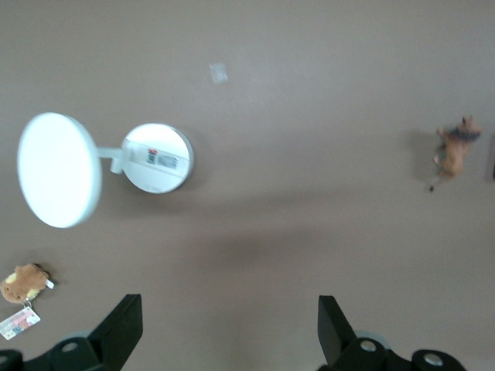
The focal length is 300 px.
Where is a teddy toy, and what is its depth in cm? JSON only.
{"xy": [24, 283], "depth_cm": 55.2}
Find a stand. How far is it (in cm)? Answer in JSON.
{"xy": [158, 156], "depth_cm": 50.7}
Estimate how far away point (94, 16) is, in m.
0.494
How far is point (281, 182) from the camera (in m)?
0.541
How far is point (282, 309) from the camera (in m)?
0.587
